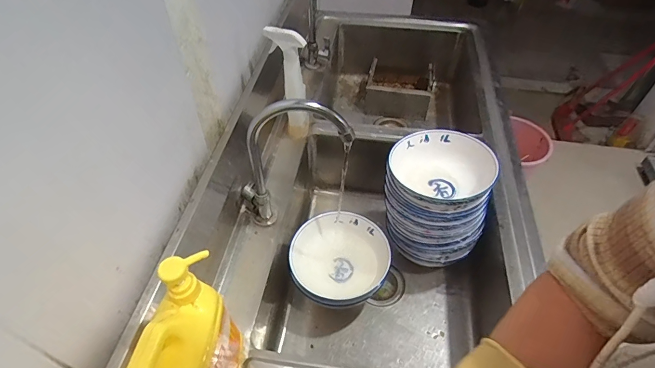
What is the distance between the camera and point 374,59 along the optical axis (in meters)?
1.30

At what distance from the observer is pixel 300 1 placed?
1176 mm

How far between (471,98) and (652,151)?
133.9 centimetres

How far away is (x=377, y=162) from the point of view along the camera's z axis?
0.95 meters

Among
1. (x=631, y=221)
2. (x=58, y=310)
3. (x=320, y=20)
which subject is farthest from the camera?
(x=320, y=20)

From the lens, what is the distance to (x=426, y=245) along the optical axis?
2.533 feet

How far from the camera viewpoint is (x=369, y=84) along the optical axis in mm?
1188

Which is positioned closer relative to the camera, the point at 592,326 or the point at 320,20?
the point at 592,326

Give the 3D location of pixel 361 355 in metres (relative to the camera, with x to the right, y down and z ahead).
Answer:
(0.068, 0.342, 0.773)

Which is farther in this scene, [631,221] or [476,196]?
[476,196]

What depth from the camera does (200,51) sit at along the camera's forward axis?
0.64 meters

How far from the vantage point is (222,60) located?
0.80m

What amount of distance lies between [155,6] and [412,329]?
29.03 inches

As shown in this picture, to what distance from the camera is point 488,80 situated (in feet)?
3.40

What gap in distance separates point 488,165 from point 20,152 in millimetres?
737

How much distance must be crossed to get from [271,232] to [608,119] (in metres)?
2.14

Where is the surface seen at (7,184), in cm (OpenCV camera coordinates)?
(-37.7, 0.0, 45.7)

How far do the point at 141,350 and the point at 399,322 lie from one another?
57.5cm

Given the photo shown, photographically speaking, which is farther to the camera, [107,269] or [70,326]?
[107,269]

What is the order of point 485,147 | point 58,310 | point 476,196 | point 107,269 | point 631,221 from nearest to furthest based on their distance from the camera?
point 631,221, point 58,310, point 107,269, point 476,196, point 485,147

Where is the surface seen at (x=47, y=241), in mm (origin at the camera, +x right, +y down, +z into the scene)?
(-345, 70, 477)

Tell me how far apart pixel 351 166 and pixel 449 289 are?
1.225ft

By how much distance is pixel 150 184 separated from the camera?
57.9 centimetres
